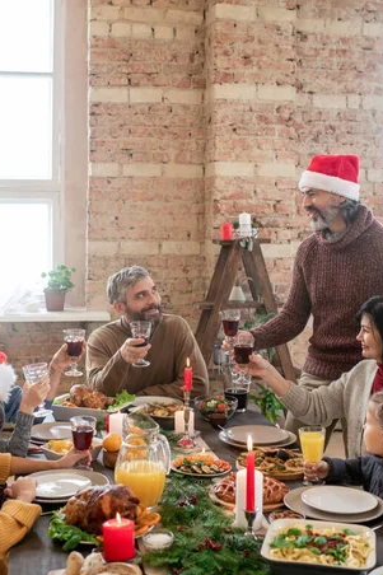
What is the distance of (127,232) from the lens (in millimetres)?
4659

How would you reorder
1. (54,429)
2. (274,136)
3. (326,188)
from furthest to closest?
1. (274,136)
2. (326,188)
3. (54,429)

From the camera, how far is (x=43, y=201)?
15.7 ft

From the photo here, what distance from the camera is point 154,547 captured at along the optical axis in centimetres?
158

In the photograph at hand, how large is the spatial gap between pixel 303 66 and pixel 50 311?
7.25 feet

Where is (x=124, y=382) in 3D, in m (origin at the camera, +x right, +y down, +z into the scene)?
(-0.27, 0.38, 3.05)

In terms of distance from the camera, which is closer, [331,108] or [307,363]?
[307,363]

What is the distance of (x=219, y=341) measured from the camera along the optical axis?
4.50 metres

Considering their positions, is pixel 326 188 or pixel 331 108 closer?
pixel 326 188

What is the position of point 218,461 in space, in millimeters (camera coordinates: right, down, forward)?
(76, 496, 2180)

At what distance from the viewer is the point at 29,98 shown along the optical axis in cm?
473

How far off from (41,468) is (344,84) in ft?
11.6

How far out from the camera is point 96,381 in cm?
306

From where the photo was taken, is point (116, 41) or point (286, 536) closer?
point (286, 536)

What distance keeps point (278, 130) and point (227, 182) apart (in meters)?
0.45

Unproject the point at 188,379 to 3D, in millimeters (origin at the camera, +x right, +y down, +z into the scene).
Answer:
(-9, 319, 2628)

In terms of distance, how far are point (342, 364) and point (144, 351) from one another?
84cm

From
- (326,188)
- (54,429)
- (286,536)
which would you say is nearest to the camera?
(286,536)

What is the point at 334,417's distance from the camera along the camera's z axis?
2.78 m

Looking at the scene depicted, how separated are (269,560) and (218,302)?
283cm

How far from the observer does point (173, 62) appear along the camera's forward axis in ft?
15.2

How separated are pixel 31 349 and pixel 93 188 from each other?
1.05 m

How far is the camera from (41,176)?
4759 mm
